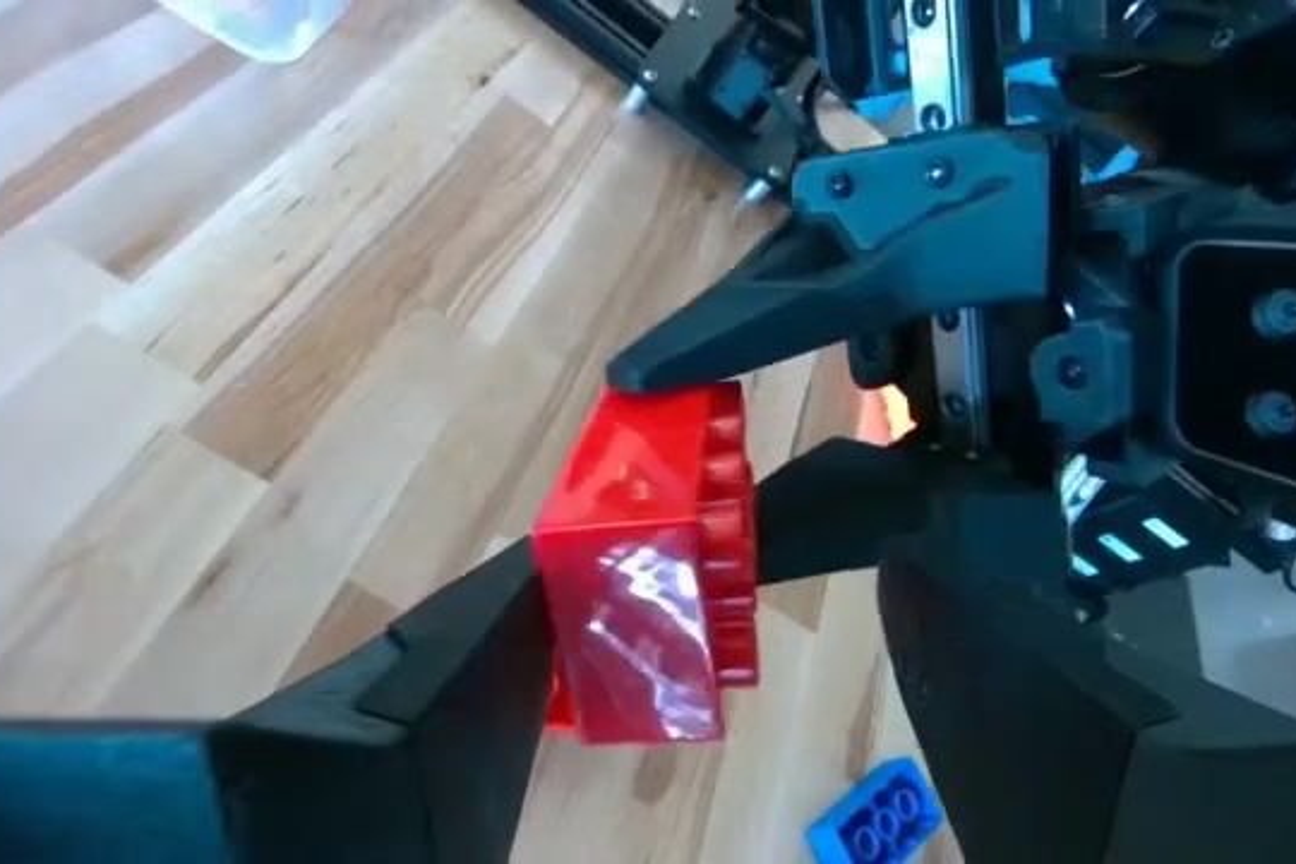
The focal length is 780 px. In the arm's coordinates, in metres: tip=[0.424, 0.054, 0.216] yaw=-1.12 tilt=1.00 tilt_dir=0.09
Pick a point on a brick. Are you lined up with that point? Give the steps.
Brick: at (651, 565)
Spot straight below the gripper: (734, 574)
Gap right in the image ≈ -0.016 m
Gap up in the image ≈ -0.004 m
Image right, in the arm's axes = (cos(yaw), sin(yaw)) = (cos(-1.12), sin(-1.12)) = (0.436, -0.900)
Image up, in the arm's axes = (-sin(yaw), cos(yaw)) = (0.900, 0.436)
Move = gap right × image right + gap up × image up = -0.016 × (0.436, -0.900) + (-0.004) × (0.900, 0.436) = (-0.011, 0.013) m
New position = tip + move = (0.424, 0.054) + (-0.011, 0.013) = (0.413, 0.067) m
Length of the move = √((-0.011)² + 0.013²) = 0.017 m
Lined up (within 0.02 m)? 0.017 < 0.02, so yes
